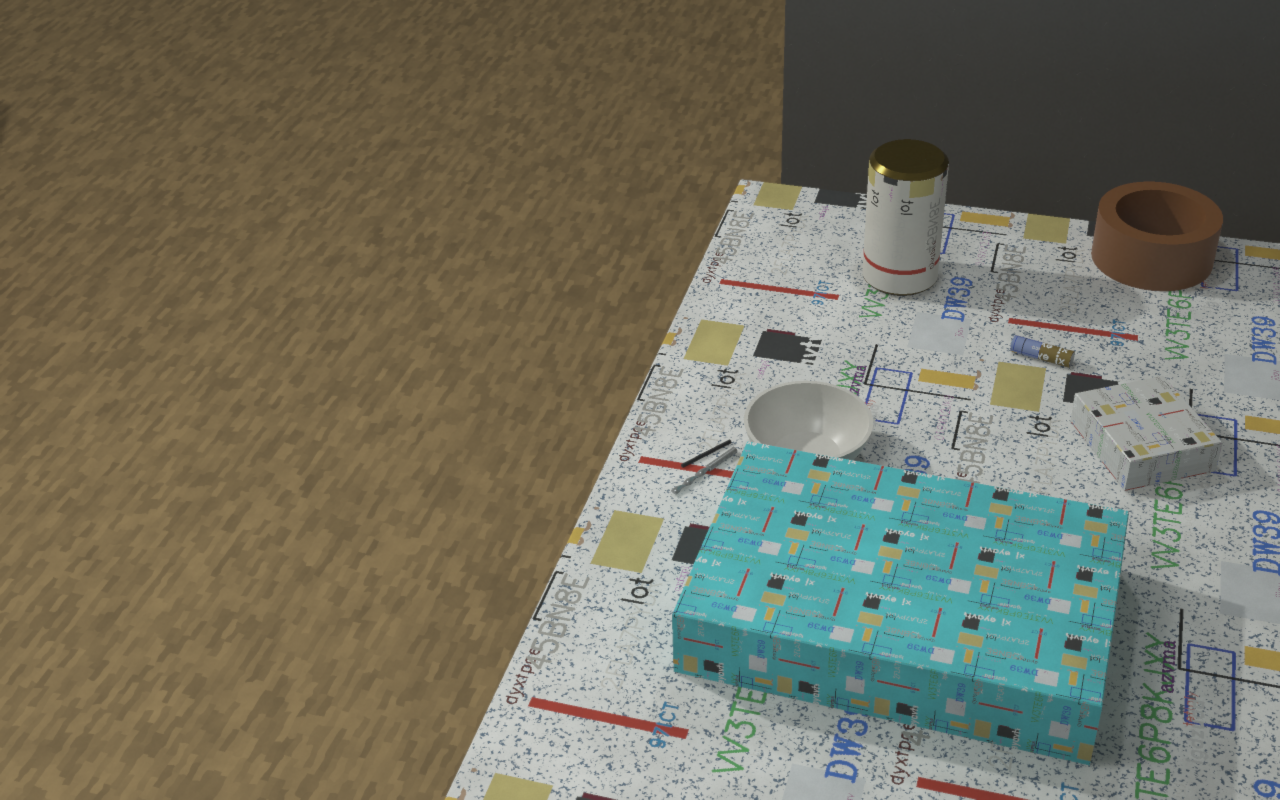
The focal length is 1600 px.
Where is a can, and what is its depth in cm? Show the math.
Pixel: (904, 216)
Edges: (899, 295), (910, 139)
Size in the image = sqrt((910 - 899)**2 + (295 - 139)**2) = 156 px
Physical size ~ 13.4 cm
Depth = focal length * physical size / size in the image = 1600 * 13.4 / 156 = 137.4 cm
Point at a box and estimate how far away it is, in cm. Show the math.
Pixel: (1145, 433)
Edges: (1088, 444), (1202, 420)
Size in the image = sqrt((1202 - 1088)**2 + (444 - 420)**2) = 116 px
Physical size ~ 8.4 cm
Depth = focal length * physical size / size in the image = 1600 * 8.4 / 116 = 115.9 cm
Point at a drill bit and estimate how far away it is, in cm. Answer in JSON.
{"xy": [706, 469], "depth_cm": 121.7}
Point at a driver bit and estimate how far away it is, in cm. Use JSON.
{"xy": [706, 453], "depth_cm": 123.4}
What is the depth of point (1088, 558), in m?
1.054
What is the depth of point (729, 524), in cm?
109.2
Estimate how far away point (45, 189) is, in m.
3.444
